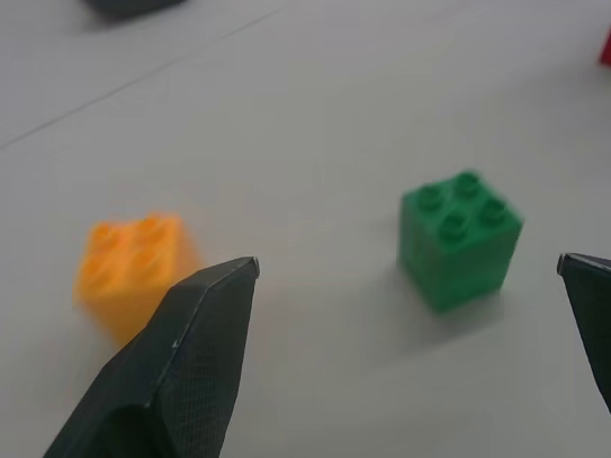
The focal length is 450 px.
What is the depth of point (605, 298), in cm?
8.3
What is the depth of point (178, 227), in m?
0.151
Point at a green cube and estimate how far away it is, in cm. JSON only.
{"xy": [459, 239], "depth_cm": 13.8}
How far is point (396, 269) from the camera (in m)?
0.169
